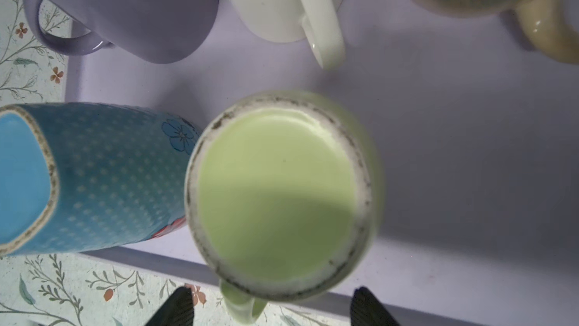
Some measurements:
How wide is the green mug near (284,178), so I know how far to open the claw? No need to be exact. roughly 6 centimeters
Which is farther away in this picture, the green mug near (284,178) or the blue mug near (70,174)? the blue mug
